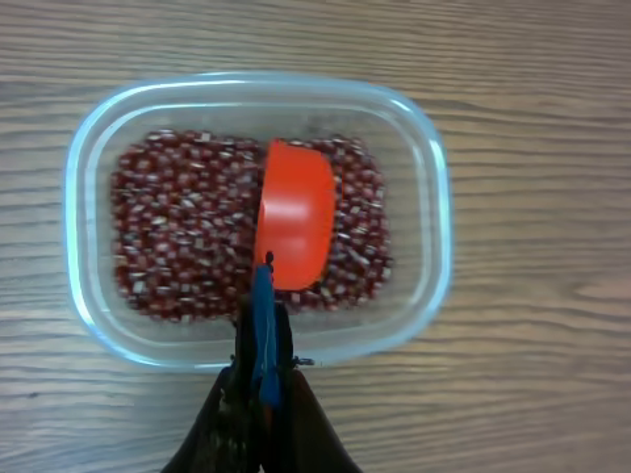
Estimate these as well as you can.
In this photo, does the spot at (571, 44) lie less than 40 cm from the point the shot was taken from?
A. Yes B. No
A
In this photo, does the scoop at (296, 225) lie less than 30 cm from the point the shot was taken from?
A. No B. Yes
B
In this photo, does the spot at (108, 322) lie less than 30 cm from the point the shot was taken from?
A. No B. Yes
B
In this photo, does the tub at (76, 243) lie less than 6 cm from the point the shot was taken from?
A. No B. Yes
A
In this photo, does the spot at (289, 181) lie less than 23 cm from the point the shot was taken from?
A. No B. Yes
B
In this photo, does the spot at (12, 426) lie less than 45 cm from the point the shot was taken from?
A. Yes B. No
A
